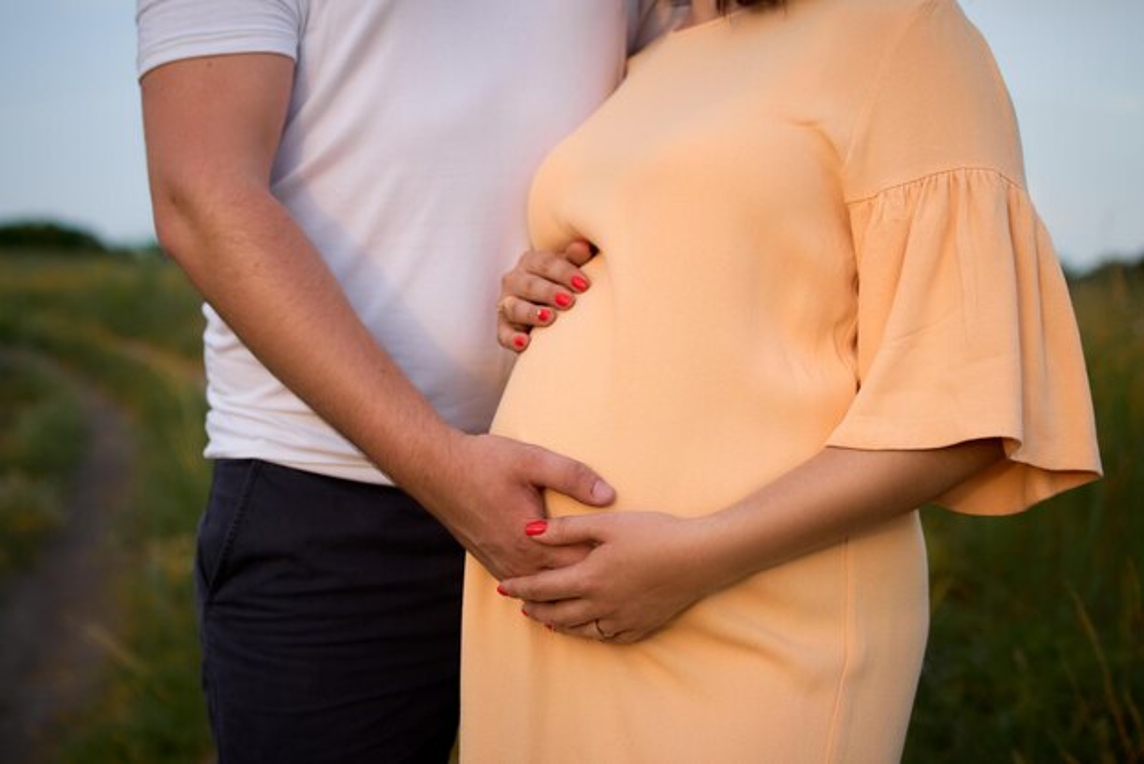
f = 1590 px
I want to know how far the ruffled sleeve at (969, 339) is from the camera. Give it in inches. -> It's about 47.0 inches away.
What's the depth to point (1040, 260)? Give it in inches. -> Approximately 48.1 inches.
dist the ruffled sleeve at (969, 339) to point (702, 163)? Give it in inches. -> 9.8 inches or so.
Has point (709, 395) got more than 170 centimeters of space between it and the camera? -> no
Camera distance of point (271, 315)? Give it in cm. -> About 128.9 centimeters.
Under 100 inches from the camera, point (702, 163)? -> yes
